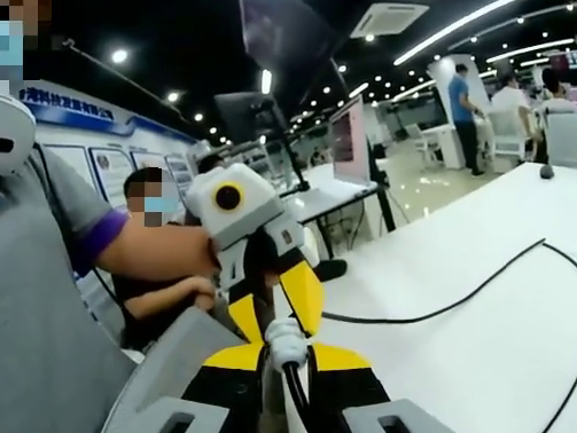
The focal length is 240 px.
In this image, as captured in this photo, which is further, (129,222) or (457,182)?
(457,182)

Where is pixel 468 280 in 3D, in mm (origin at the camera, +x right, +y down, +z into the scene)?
(327, 109, 340)

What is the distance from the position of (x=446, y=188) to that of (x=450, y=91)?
1428 millimetres

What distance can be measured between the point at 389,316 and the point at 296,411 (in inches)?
8.46

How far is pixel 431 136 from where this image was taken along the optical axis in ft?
12.34

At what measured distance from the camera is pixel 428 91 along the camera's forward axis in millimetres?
4621

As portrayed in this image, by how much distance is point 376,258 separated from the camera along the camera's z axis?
0.56 m

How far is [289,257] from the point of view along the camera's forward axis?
188 millimetres

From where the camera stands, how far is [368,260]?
1.861 feet

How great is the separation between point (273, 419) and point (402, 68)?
21.063 ft

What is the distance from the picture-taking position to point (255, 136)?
1.50m

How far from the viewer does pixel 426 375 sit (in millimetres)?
221

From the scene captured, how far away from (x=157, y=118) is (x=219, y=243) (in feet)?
11.76

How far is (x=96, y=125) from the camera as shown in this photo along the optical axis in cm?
155.6

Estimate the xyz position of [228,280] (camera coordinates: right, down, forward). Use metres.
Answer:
(-0.049, 0.053, 0.193)

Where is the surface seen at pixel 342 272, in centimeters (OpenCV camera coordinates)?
(12.7, 13.0, 55.2)

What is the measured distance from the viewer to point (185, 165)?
342.5 centimetres

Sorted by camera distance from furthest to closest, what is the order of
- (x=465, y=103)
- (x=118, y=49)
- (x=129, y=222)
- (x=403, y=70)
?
(x=403, y=70) > (x=465, y=103) > (x=118, y=49) > (x=129, y=222)

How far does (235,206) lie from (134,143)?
2.65m

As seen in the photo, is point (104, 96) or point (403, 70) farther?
point (403, 70)

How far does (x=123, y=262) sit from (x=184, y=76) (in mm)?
3012

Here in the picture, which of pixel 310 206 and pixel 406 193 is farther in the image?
pixel 406 193

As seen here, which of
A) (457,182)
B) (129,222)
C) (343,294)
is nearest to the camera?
(129,222)
